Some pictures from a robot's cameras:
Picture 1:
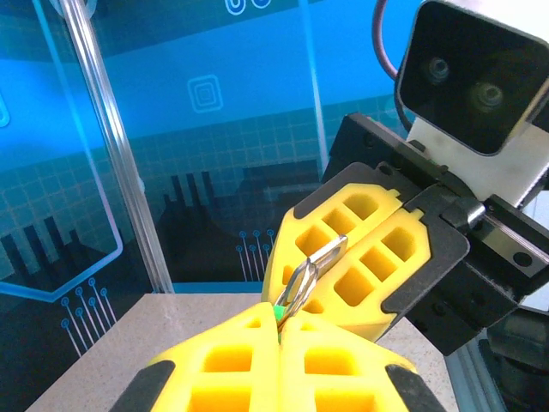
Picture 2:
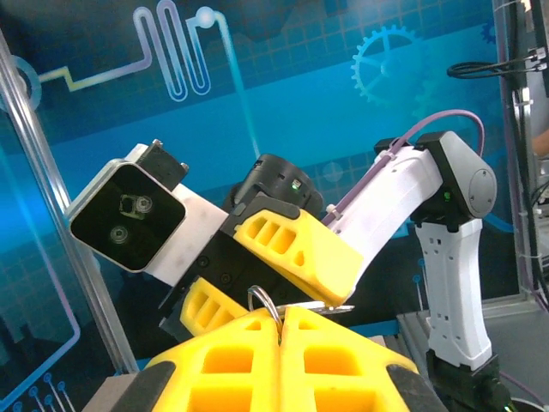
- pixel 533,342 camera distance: 0.626 m
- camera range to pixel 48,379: 0.701 m
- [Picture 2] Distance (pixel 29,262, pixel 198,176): 0.406 m
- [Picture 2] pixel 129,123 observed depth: 0.749 m
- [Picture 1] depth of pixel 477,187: 0.136 m
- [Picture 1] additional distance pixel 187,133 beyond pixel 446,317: 0.643 m
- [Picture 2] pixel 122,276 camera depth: 0.860 m
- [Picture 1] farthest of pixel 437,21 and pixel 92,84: Pixel 92,84
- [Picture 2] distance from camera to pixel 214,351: 0.070 m
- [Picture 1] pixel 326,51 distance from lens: 0.651 m
